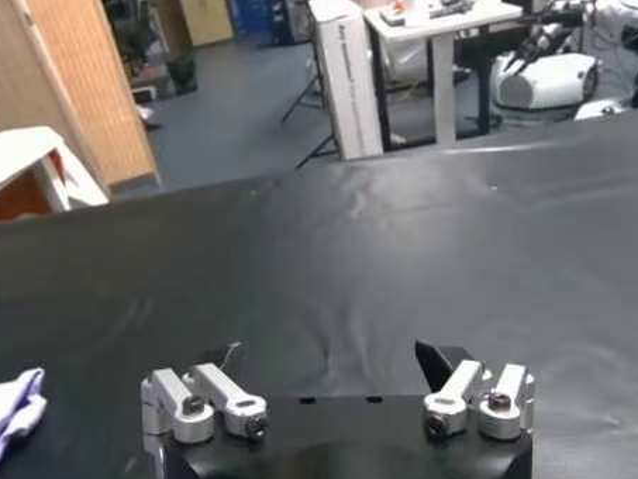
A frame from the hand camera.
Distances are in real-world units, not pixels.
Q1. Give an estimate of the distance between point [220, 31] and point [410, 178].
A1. 7.721 m.

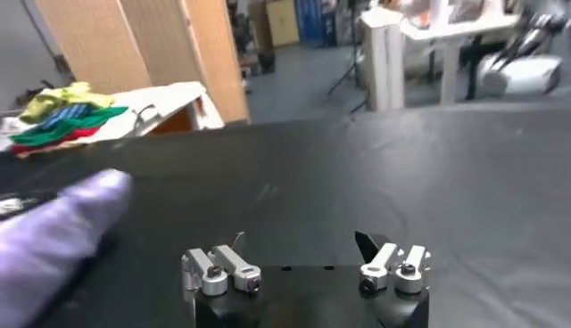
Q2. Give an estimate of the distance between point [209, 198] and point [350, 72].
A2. 3.660 m.

